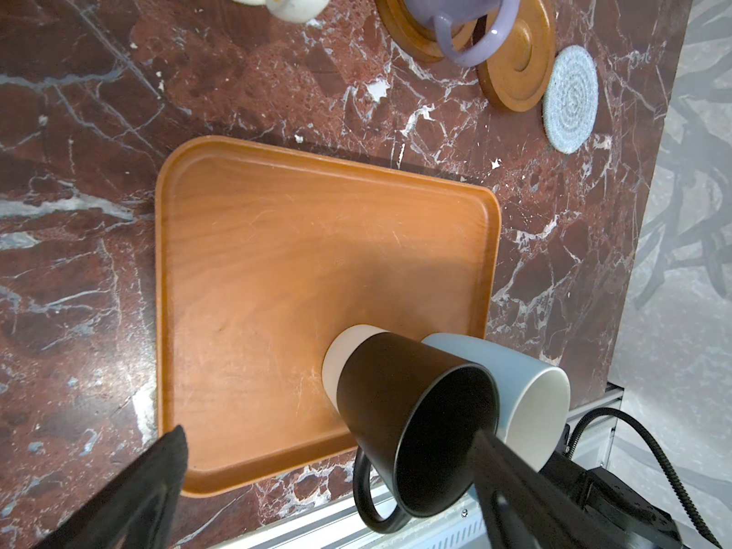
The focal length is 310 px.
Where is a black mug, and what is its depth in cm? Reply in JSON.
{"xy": [416, 399], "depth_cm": 16.3}
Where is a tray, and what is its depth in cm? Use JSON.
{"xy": [303, 244], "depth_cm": 22.7}
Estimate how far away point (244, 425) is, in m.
0.228
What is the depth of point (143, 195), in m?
0.179
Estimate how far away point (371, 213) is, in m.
0.251
